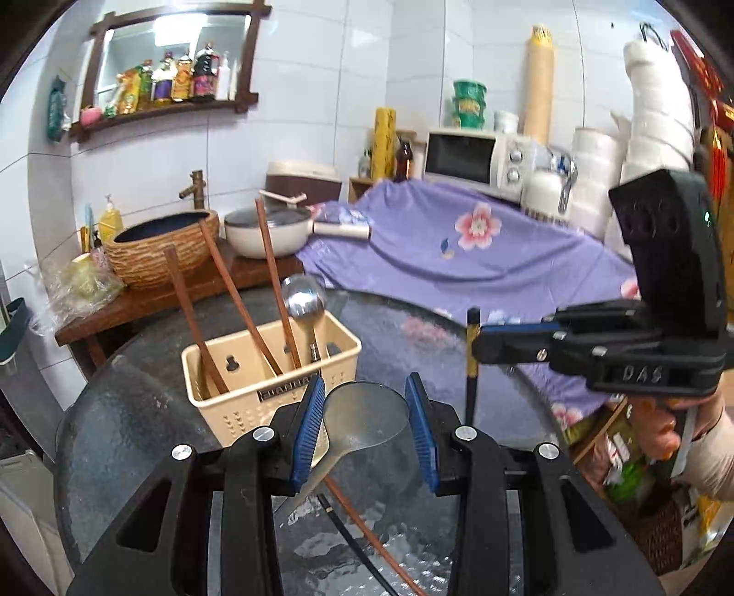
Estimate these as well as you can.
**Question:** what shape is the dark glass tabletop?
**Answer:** it's round, with a curved edge.

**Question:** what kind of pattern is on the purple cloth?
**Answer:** pink flowers

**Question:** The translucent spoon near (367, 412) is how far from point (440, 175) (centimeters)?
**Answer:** Around 112.9cm, point to point.

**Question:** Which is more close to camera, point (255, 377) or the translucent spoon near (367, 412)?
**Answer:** Closer: the translucent spoon near (367, 412)

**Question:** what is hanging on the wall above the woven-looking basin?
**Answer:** a wood-framed mirror

